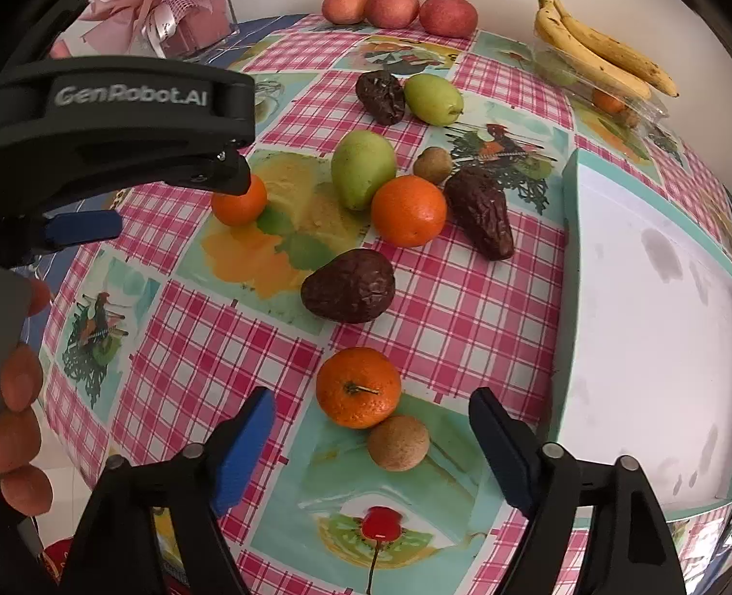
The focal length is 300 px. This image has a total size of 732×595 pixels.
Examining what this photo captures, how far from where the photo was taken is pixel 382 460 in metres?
0.109

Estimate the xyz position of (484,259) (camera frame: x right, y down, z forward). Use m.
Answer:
(0.066, -0.021, 0.155)

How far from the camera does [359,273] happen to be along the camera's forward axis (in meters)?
0.128

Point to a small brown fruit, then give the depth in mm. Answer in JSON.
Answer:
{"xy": [398, 442], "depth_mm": 109}

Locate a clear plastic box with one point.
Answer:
(621, 106)

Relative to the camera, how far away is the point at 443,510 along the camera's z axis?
0.368 ft

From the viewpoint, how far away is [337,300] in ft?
0.425

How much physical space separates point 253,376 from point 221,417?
1.16 inches

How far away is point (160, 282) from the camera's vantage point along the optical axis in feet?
0.545

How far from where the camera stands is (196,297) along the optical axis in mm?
159

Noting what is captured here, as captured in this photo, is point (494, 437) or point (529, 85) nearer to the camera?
point (494, 437)

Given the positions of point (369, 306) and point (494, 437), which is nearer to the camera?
point (494, 437)

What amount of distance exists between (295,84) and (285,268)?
0.676 ft

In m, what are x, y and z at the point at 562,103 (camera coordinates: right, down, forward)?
(0.197, -0.201, 0.202)

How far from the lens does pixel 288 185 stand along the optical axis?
0.182 m

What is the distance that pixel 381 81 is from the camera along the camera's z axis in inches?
7.05

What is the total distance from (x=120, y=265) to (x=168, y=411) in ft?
0.425

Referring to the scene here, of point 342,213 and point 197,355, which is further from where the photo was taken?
point 342,213

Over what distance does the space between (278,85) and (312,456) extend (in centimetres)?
31.4
